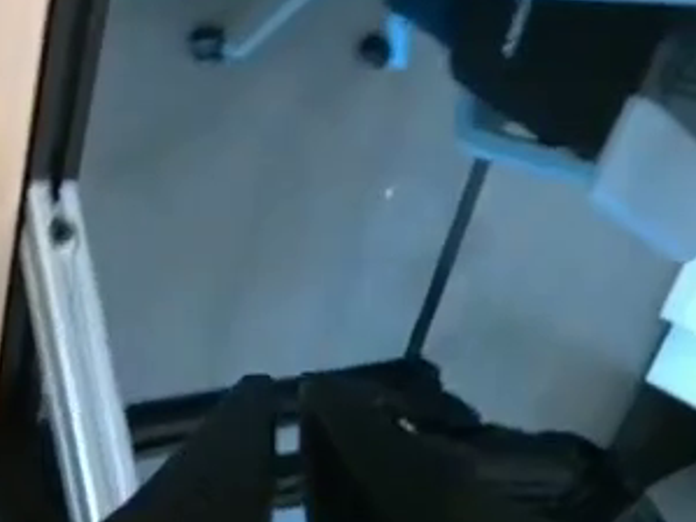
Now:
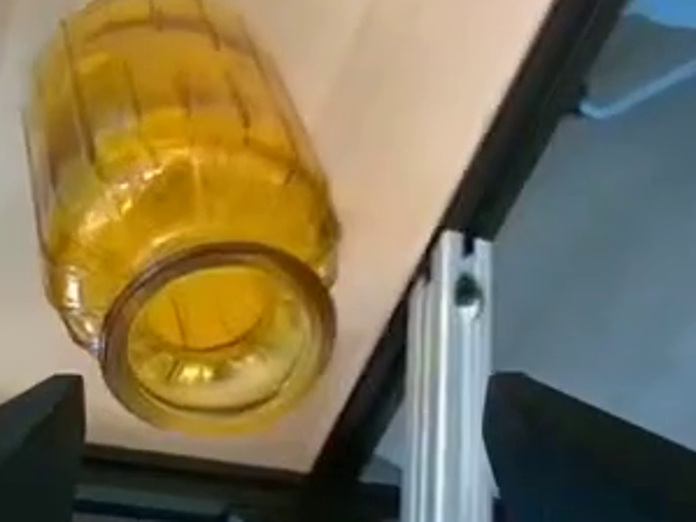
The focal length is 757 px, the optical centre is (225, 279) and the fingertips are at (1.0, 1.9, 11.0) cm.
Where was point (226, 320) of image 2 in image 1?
out of view
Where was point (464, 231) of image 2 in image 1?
[48, 180]
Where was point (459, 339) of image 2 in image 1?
[64, 272]
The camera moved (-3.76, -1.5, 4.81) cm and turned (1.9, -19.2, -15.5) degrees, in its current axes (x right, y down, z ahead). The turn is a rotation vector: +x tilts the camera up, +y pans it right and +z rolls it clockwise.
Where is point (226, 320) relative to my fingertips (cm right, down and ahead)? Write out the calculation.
Same point in image 1: out of view, so can't triangulate
Depth ≈ 12.0 cm
Right of the camera = (x - centre x) * depth / focal length = (226 - 225) * 12.0 / 757 = 0.0 cm
Down from the camera = (y - centre y) * depth / focal length = (320 - 279) * 12.0 / 757 = 0.6 cm
Offset = (right, down, depth) - fingertips = (0.0, 0.6, 12.0) - (1.0, 1.9, 11.0) = (-1.0, -1.3, 1.0) cm
Between the fingers? maybe
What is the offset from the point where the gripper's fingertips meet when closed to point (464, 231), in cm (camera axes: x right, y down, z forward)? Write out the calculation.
Same point in image 1: (48, 180)
Lens distortion: small
Corrected for the turn = (48, 180) rotated by (-1.9, 19.2, 15.5) degrees = (331, 198)
Disparity in x = 331 - 464 = -133 px
Pixels from centre = 331 - 225 = 106 px
Depth = (focal length * move right - pixels from centre * move ahead) / disparity = (757 * (-3.76) - 106 * 4.81) / (-133) = (-2846.32 - 509.86) / (-133) = -3356.18 / (-133) = 25.2 cm
Right of the camera = (x - centre x) * depth / focal length = (464 - 225) * 25.2 / 757 = 8.0 cm
Down from the camera = (y - centre y) * depth / focal length = (231 - 279) * 25.2 / 757 = -1.6 cm
Offset = (right, down, depth) - fingertips = (8.0, -1.6, 25.2) - (1.0, 1.9, 11.0) = (7.0, -3.5, 14.2) cm
Between the fingers? no
